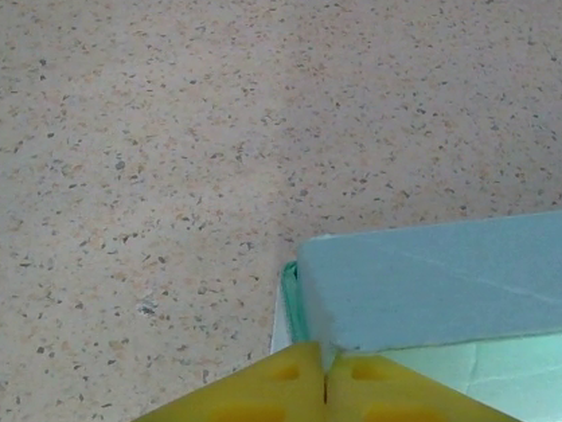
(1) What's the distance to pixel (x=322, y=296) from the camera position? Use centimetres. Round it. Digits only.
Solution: 10
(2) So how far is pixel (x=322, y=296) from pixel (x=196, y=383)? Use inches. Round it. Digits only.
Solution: 5
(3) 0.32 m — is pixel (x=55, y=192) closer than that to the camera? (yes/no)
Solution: Yes
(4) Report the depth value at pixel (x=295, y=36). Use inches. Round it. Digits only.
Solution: 12
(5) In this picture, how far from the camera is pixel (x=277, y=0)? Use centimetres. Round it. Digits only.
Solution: 32
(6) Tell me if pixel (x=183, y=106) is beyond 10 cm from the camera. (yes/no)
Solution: Yes
